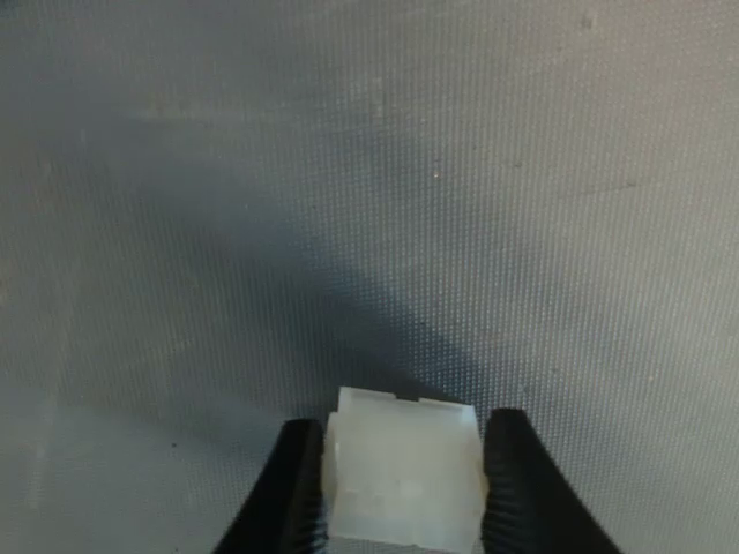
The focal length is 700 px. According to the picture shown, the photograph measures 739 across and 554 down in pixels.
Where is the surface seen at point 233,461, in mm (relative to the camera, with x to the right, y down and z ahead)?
(-26, 35, 133)

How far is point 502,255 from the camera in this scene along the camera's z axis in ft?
0.375

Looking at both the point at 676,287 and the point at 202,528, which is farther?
the point at 202,528

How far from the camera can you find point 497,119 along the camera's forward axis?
0.105m

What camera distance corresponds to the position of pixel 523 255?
0.114m

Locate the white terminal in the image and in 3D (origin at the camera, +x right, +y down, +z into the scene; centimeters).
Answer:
(402, 492), at (0.5, 3.3, 10.9)

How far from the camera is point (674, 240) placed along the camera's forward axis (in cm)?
11.3

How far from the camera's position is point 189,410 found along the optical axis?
5.05 inches

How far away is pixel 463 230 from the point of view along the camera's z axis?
112 millimetres

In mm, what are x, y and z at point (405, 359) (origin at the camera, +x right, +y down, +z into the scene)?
(6, 15, 123)

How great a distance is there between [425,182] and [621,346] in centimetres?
4.5

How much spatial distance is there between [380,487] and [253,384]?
0.102ft

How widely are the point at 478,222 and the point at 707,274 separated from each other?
3.8 centimetres

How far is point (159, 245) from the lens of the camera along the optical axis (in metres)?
0.115

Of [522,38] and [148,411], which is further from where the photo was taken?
[148,411]

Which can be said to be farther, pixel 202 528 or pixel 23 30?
pixel 202 528

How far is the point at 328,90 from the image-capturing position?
10.3cm

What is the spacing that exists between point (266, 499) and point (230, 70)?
2.37 inches
